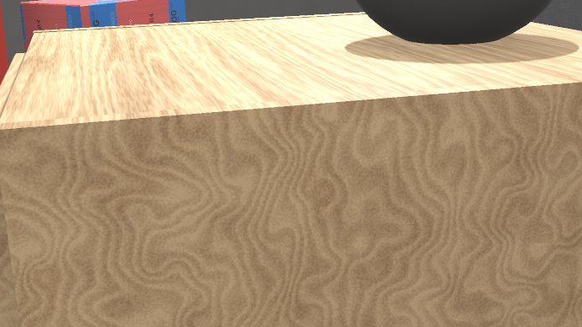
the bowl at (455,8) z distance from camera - 13.6 inches
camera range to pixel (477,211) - 10.9 inches
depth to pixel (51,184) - 9.3 inches
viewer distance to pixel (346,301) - 10.7 inches
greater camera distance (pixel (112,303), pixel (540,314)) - pixel (540,314)
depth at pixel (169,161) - 9.6 inches
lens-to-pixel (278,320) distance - 10.5 inches
